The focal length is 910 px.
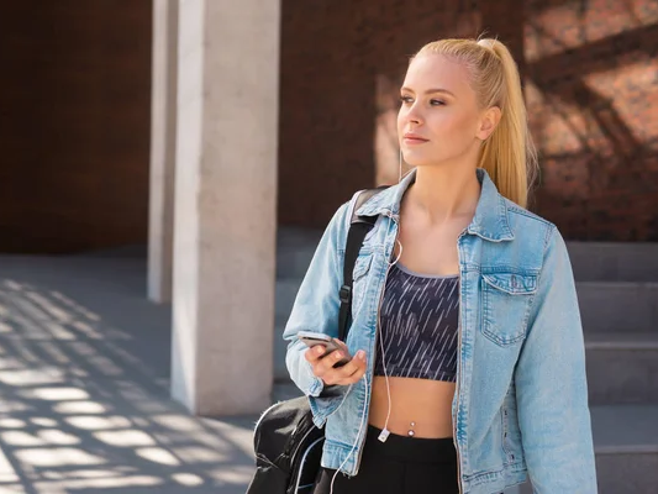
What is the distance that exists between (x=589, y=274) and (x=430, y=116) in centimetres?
599

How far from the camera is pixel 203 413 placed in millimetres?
6143

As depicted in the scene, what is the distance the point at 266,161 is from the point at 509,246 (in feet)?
13.7

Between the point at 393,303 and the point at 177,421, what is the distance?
4110mm

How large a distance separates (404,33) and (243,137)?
6861mm

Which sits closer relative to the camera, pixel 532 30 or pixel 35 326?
pixel 35 326

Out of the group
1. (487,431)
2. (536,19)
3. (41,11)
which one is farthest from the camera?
(41,11)

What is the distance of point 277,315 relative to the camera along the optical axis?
8579 mm

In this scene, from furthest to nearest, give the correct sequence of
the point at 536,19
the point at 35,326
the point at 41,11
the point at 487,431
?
the point at 41,11 → the point at 536,19 → the point at 35,326 → the point at 487,431

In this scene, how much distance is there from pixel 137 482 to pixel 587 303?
3554 millimetres

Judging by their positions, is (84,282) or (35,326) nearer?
(35,326)

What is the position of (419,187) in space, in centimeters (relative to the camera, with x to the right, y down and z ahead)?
(23, -15, 228)

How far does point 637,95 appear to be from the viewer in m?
8.49

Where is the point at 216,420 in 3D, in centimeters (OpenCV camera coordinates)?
(-75, 116, 606)

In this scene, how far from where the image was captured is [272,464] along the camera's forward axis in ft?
7.36

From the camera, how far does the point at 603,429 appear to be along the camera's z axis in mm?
4802

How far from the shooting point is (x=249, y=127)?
615 cm

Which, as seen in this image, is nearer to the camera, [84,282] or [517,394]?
[517,394]

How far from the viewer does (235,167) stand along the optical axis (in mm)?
6128

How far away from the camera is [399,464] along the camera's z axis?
2.08 m

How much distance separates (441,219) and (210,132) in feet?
13.2

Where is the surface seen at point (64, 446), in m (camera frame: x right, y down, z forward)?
(-1.54, 1.16, 5.31)

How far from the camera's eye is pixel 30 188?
1751cm
